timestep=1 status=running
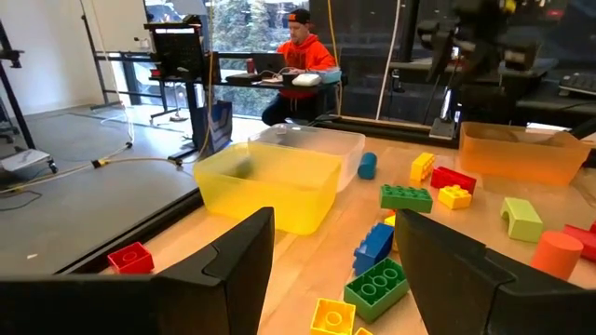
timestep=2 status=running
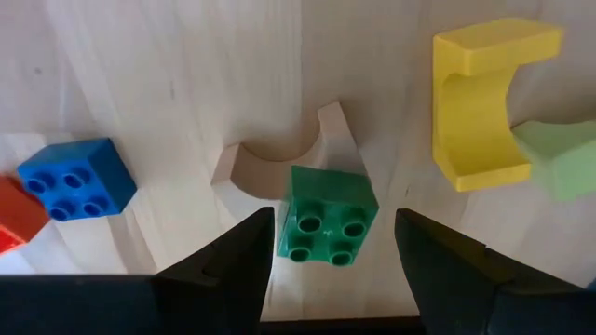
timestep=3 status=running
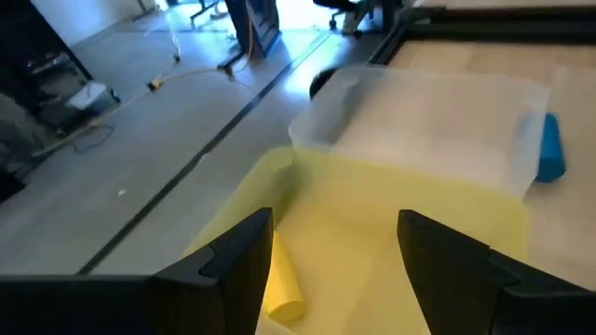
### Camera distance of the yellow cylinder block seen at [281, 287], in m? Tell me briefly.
That's 0.21 m.

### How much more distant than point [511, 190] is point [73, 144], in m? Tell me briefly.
Roughly 2.16 m.

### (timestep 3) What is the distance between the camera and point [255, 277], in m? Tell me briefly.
It's 0.08 m away.

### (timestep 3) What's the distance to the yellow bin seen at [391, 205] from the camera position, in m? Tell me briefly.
0.24 m, roughly.

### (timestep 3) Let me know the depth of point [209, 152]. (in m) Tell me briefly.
1.87 m or so.

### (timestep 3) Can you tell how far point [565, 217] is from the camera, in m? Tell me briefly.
It's 0.23 m away.

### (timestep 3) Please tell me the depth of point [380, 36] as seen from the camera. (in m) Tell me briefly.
The depth is 2.48 m.

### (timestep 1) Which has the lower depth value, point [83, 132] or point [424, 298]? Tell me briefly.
That's point [424, 298].

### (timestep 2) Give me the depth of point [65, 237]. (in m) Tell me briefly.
Depth: 0.17 m.

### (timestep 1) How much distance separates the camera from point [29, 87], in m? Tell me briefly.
3.61 m.

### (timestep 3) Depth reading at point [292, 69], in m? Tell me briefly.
I'd say 2.40 m.

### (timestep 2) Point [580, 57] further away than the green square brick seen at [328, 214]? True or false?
True.

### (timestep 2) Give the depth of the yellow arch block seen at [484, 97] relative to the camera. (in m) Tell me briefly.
Estimated at 0.13 m.

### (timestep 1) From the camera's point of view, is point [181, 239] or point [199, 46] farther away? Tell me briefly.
Point [199, 46], it's more distant.

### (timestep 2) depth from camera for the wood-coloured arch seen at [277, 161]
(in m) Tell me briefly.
It's 0.15 m away.

